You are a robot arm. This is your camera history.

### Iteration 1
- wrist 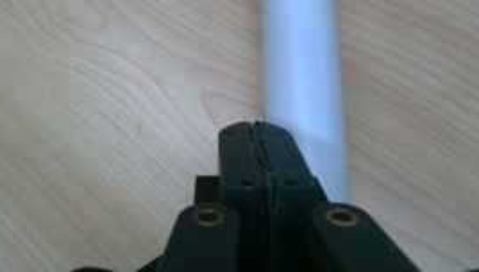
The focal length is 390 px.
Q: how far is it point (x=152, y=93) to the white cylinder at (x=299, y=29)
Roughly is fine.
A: 2 inches.
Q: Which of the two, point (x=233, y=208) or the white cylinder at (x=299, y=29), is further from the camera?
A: The white cylinder at (x=299, y=29).
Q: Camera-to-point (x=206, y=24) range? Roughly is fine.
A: 6 inches.

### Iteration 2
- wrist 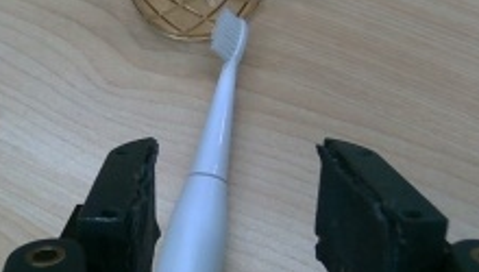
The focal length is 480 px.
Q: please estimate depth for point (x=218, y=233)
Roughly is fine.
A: 7 inches.
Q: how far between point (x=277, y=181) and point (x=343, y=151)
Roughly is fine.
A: 4 inches.
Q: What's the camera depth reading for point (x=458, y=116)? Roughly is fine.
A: 8 inches.
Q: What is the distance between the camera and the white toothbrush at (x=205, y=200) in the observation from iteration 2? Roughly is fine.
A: 7 inches.

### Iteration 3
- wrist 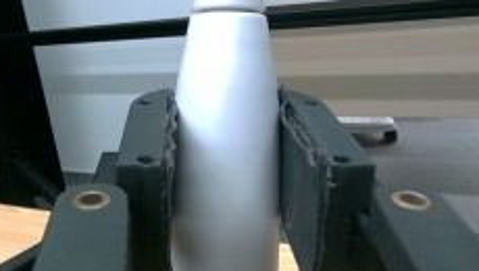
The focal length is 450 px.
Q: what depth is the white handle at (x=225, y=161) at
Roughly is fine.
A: 4 inches.
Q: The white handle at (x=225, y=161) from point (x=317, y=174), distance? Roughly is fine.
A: 1 inch.

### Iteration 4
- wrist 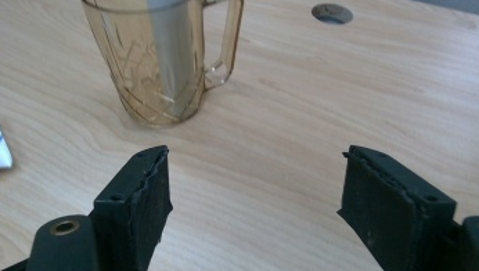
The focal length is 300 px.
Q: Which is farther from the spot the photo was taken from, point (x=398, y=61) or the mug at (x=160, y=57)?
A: Point (x=398, y=61).
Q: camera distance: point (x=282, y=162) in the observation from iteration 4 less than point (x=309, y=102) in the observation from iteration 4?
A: Yes.
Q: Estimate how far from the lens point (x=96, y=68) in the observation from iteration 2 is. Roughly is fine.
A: 9 inches.
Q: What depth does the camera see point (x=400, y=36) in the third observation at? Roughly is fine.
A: 47 inches.
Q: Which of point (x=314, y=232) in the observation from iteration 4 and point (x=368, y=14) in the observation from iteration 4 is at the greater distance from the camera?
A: Point (x=368, y=14) in the observation from iteration 4.
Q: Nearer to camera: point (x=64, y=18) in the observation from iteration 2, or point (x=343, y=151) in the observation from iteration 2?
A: Point (x=343, y=151) in the observation from iteration 2.
